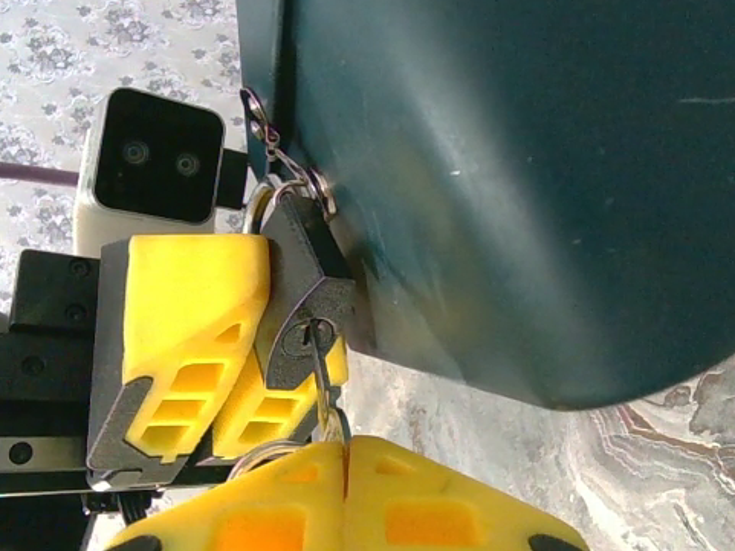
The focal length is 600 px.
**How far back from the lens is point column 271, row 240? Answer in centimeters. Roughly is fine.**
13 centimeters from the camera.

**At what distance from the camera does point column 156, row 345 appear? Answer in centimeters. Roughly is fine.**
It's 12 centimeters away.

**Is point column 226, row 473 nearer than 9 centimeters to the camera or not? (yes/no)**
No

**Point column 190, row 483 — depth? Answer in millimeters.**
Around 170 millimeters.

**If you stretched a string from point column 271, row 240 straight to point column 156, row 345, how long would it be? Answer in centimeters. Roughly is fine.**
~3 centimeters

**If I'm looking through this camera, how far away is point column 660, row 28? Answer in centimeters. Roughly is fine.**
It's roughly 6 centimeters from the lens.

